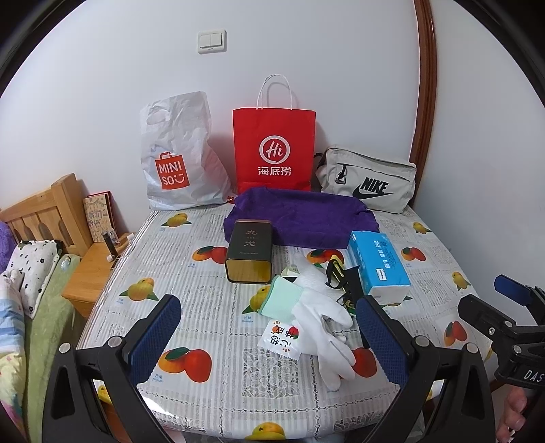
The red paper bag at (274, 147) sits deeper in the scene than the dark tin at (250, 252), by 188 mm.
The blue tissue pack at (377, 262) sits 345 mm from the camera.
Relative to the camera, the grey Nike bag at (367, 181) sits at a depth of 576 mm.
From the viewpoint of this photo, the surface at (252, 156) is 564 mm away.
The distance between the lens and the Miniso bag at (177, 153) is 451 mm.
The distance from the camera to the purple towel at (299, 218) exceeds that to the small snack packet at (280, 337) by 259 mm.
